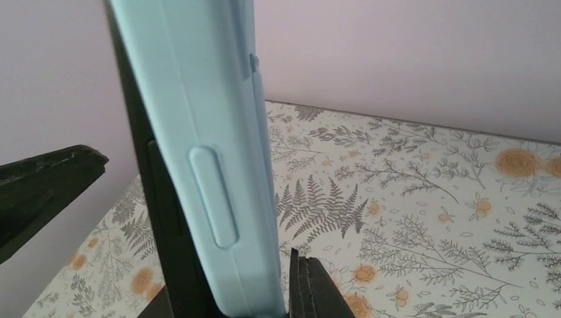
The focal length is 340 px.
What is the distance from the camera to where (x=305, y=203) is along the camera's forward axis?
0.469 metres

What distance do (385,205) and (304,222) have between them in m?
0.108

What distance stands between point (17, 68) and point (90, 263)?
0.351m

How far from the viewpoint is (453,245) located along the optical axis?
1.168 ft

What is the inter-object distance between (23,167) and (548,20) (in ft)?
1.210

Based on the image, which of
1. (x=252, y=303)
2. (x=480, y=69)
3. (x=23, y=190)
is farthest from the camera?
(x=480, y=69)

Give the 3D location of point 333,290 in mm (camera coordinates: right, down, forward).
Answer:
(12, 29, 74)

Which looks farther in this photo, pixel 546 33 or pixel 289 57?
pixel 289 57

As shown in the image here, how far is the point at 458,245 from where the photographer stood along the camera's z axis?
0.354m

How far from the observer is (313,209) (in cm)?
45.7

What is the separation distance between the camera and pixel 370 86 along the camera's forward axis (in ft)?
1.541

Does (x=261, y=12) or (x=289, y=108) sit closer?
(x=261, y=12)

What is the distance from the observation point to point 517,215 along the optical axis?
0.347 m

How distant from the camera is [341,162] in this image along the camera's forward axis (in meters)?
0.485

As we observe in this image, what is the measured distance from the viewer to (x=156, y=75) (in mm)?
38

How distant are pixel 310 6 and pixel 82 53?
1.483 ft

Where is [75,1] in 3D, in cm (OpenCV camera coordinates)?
(-36.4, -27.8, 58.7)

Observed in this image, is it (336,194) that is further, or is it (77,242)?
(77,242)

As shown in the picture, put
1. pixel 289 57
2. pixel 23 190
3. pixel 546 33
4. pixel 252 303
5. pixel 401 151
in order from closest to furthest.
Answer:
pixel 252 303 → pixel 23 190 → pixel 546 33 → pixel 401 151 → pixel 289 57

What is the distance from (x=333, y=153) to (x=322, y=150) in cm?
1.9

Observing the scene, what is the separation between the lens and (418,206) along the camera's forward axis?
39.8 centimetres

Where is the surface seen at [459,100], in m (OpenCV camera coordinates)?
(0.213, -0.070, 0.405)

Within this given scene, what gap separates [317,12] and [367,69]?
0.099 m
